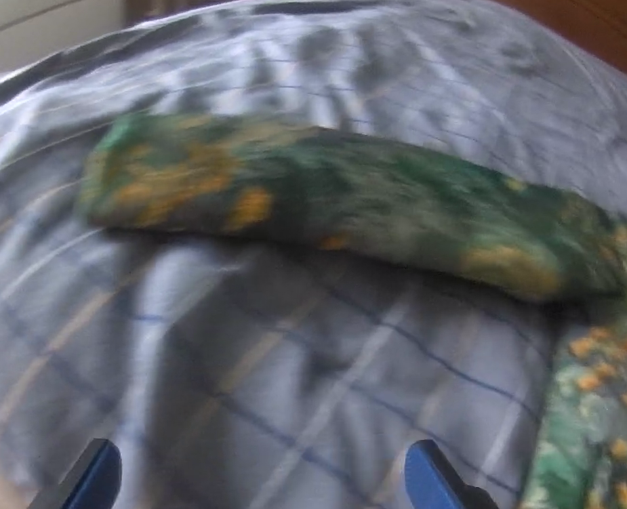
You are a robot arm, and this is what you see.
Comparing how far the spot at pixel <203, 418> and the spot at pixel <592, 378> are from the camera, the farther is the spot at pixel <592, 378>.
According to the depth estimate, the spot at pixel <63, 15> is 130 cm from the camera.
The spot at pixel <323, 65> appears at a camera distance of 51 cm.
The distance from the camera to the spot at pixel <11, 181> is 25 cm.
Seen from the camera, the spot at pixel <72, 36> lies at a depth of 140 cm.
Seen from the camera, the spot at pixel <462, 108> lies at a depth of 54 cm.
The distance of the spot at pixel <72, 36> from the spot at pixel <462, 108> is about 165 cm.
